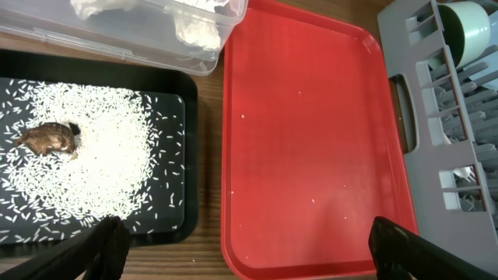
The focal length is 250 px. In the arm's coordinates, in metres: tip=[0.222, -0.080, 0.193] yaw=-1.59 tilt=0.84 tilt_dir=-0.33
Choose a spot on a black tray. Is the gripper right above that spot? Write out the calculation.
Black tray: at (23, 65)
Going straight down, the gripper lands at: (189, 228)
Offset right in the image ≈ -0.179 m
Offset up in the image ≈ 0.153 m
Image right, in the arm's axes = (cos(yaw), sin(yaw)) = (cos(-1.59), sin(-1.59)) = (-0.019, -1.000)
Image up, in the arm's axes = (-sin(yaw), cos(yaw)) = (1.000, -0.019)
Move = offset right · image right + offset up · image up = -0.179 · (-0.019, -1.000) + 0.153 · (1.000, -0.019) = (0.156, 0.176) m
Goal = tip + move = (0.222, -0.080) + (0.156, 0.176) = (0.378, 0.096) m
Distance to move = √(0.156² + 0.176²) = 0.235 m
Lined up (within 0.02 m)? 0.235 ≥ 0.02, so no
